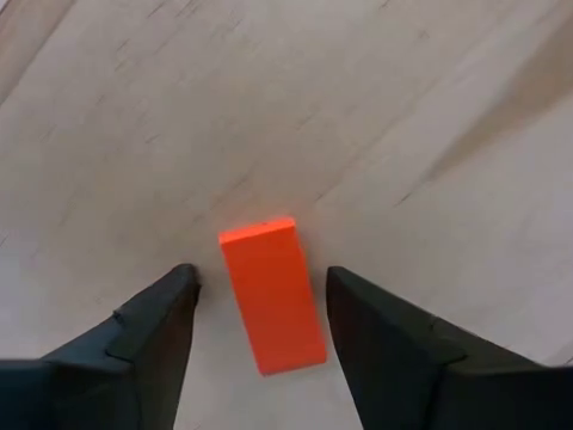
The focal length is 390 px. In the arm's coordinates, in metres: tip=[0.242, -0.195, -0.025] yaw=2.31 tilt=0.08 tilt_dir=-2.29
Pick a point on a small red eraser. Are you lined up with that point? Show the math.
Small red eraser: pixel (273, 293)
Where the gripper would land: (267, 285)
Error right in the picture ≈ 0.000 m
Error up in the picture ≈ 0.004 m
Picture right, in the arm's axes = (cos(yaw), sin(yaw)) = (cos(2.31), sin(2.31)) = (-0.674, 0.739)
Picture up, in the arm's axes = (-sin(yaw), cos(yaw)) = (-0.739, -0.674)
Move = error right × picture right + error up × picture up = 0.000 × (-0.674, 0.739) + 0.004 × (-0.739, -0.674) = (-0.003, -0.003) m
New position = tip + move = (0.242, -0.195) + (-0.003, -0.003) = (0.239, -0.198) m
Length of the move = √((-0.003)² + (-0.003)²) = 0.004 m
Lined up (within 0.02 m)? 0.004 < 0.02, so yes
